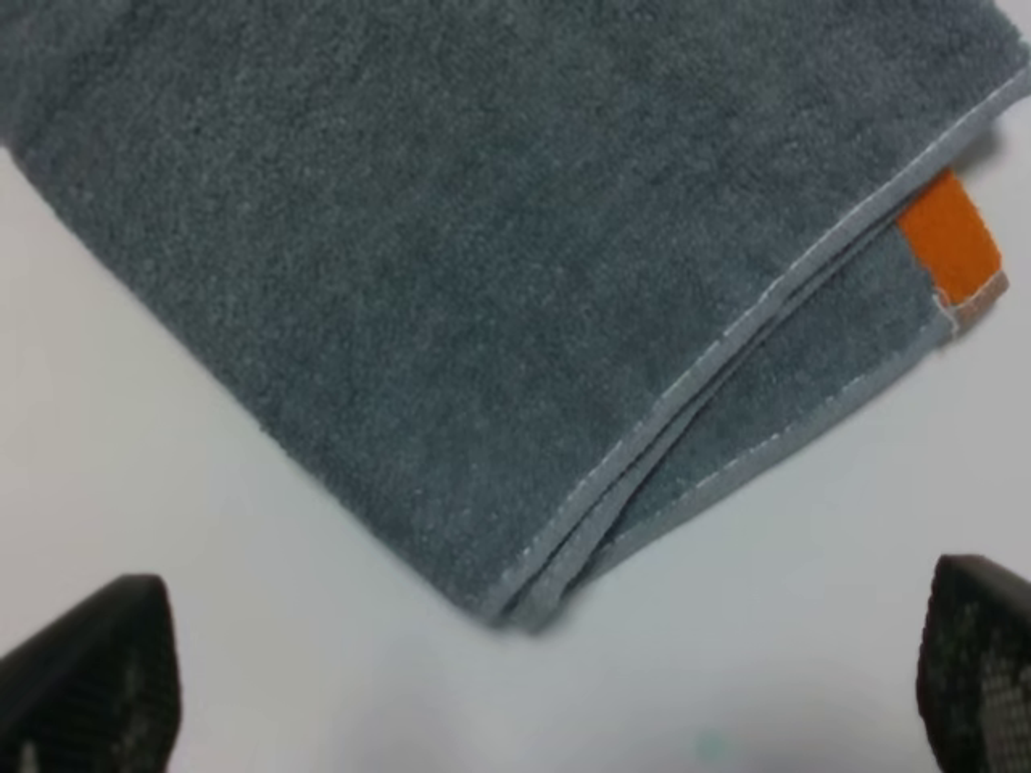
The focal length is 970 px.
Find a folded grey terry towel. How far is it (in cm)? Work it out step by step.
Position in the image: (485, 274)
Endpoints: (157, 315), (980, 315)
Size in the image = 980 - 157 = 823 px
Physical size: about 19.7 cm
Depth = focal length * physical size / size in the image = 970 * 19.7 / 823 = 23.2 cm
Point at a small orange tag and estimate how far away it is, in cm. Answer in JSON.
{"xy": [951, 242], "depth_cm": 23.5}
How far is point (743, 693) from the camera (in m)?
0.251
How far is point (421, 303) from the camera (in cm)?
23.1
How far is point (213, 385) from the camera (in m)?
0.239
